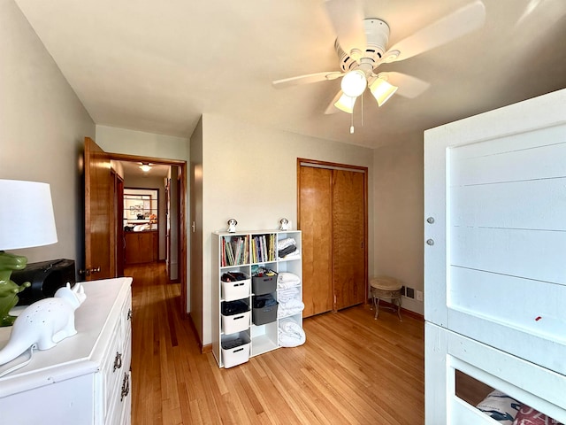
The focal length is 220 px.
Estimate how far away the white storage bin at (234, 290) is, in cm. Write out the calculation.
Edge pixels: (221, 291), (250, 288)
Physical size ≈ 27.5 cm
Size in the image = sqrt((250 - 221)^2 + (291 - 288)^2) = 29 px
Distance from the camera = focal length * physical size / size in the image = 220 * 27.5 / 29 = 208.6 cm
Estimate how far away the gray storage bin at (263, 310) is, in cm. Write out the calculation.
Edge pixels: (264, 294), (264, 324)
Physical size ≈ 30.2 cm
Size in the image = 324 - 294 = 30 px
Distance from the camera = focal length * physical size / size in the image = 220 * 30.2 / 30 = 221.5 cm
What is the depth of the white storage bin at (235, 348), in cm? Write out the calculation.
Edge pixels: (235, 333), (235, 366)
Physical size ≈ 29.8 cm
Size in the image = 366 - 333 = 33 px
Distance from the camera = focal length * physical size / size in the image = 220 * 29.8 / 33 = 198.7 cm
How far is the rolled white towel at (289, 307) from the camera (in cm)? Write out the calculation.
Edge pixels: (277, 310), (304, 305)
Physical size ≈ 29.9 cm
Size in the image = sqrt((304 - 277)^2 + (310 - 305)^2) = 27 px
Distance from the camera = focal length * physical size / size in the image = 220 * 29.9 / 27 = 243.6 cm
